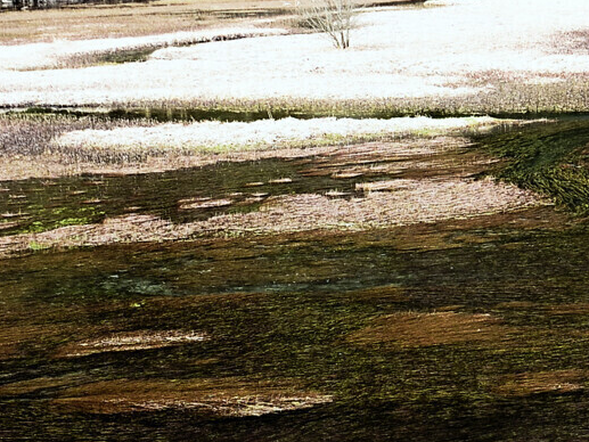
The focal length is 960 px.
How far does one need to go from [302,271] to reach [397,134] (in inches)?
364

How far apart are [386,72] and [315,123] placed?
8.78m

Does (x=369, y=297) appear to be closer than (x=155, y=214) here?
Yes

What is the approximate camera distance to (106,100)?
26215 millimetres

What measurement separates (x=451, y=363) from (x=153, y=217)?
286 inches

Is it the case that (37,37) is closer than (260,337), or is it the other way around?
(260,337)

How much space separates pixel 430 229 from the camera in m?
13.2

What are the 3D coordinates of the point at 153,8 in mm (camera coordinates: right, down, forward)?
(-8753, -13162, 58792)

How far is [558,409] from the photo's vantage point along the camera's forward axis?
24.1ft

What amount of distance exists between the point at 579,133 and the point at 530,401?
13236 mm

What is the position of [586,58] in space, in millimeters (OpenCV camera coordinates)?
(8989, -5010, 29409)

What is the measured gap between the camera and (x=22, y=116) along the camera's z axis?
24.2 meters

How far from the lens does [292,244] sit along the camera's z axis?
12.8 meters

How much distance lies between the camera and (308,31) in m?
41.5

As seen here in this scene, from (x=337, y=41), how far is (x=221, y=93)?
968cm

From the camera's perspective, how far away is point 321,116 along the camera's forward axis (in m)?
22.9

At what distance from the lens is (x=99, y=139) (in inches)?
820

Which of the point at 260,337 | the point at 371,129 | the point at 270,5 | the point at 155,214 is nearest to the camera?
the point at 260,337

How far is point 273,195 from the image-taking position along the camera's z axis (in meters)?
15.6

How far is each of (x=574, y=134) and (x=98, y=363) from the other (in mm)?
13556

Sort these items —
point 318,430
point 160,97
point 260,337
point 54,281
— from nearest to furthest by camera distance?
point 318,430, point 260,337, point 54,281, point 160,97

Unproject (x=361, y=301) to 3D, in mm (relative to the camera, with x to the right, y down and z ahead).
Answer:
(712, 846, 10271)
